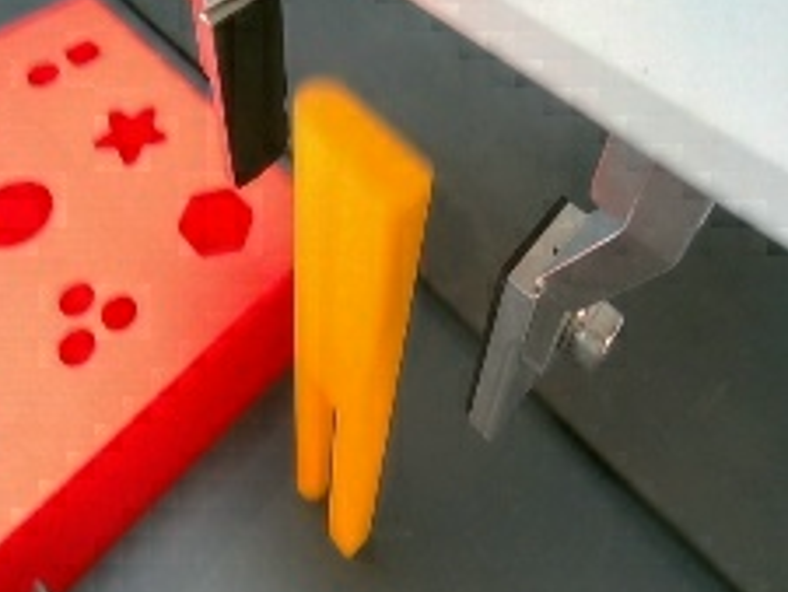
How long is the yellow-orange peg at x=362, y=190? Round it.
14 cm
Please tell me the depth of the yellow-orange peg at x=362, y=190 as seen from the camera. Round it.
12 cm
